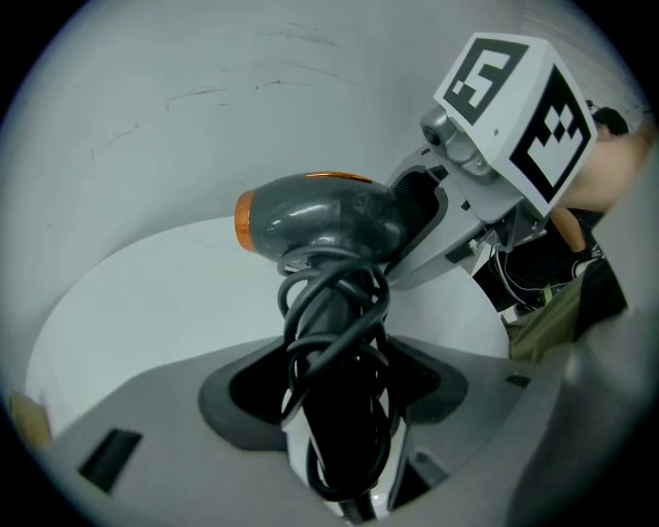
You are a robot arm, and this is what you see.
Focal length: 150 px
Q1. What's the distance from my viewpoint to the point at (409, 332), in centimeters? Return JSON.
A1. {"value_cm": 14.8}

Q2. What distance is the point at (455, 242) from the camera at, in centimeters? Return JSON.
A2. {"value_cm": 7.9}

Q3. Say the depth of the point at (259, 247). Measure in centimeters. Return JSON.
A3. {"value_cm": 10.9}

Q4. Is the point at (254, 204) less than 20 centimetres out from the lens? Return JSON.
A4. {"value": true}

